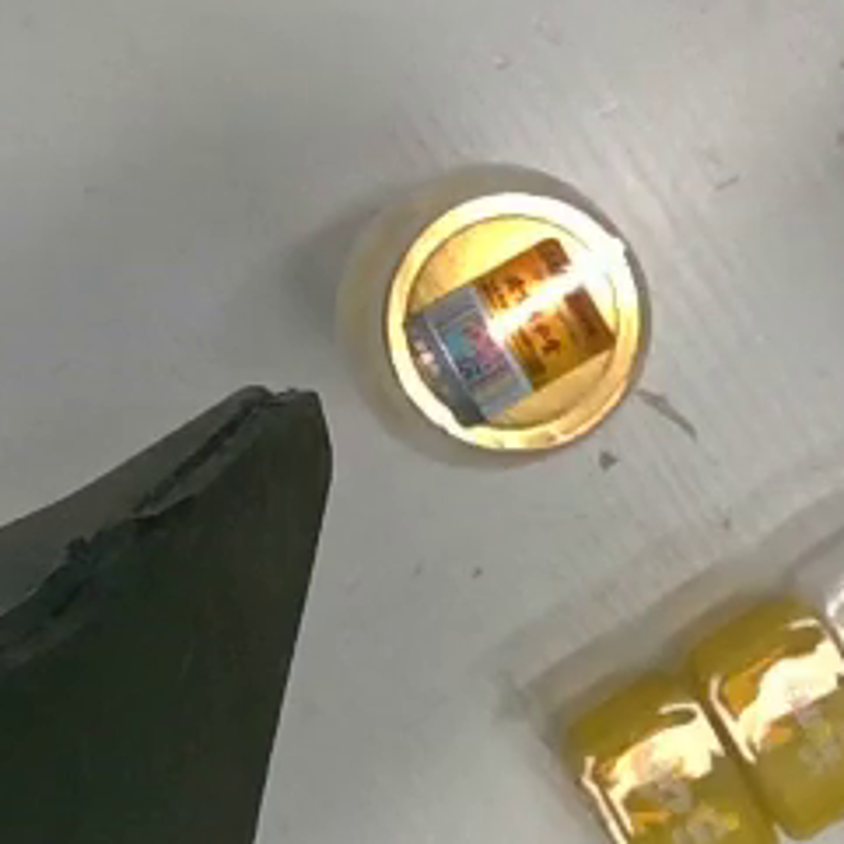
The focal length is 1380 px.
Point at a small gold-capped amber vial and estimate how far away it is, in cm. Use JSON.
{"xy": [667, 789], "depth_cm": 26.5}
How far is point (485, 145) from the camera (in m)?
0.287
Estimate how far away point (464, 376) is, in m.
0.190
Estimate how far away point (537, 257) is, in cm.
19.2
